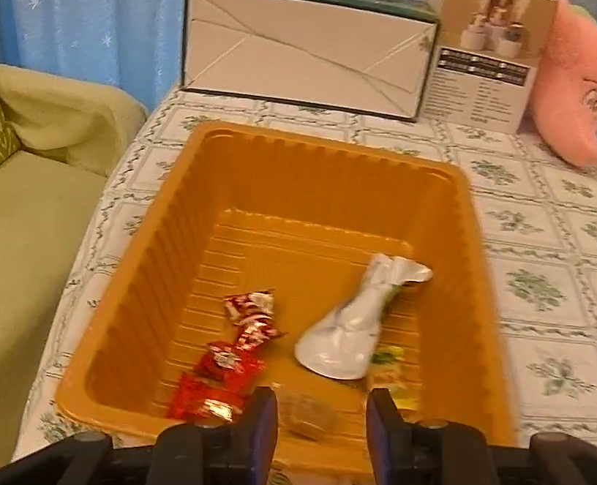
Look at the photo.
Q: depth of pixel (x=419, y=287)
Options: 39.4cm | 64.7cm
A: 39.4cm
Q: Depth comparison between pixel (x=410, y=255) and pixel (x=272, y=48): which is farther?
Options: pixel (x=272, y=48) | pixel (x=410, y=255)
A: pixel (x=272, y=48)
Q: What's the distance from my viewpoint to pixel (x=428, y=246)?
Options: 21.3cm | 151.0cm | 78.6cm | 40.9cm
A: 40.9cm
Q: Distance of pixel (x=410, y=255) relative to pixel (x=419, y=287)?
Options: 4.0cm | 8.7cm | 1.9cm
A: 4.0cm
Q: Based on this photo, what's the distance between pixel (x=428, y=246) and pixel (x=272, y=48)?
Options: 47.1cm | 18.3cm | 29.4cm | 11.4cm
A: 29.4cm
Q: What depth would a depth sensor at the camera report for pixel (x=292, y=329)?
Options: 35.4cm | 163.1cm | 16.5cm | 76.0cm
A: 35.4cm
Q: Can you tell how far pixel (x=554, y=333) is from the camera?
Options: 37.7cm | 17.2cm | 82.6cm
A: 37.7cm
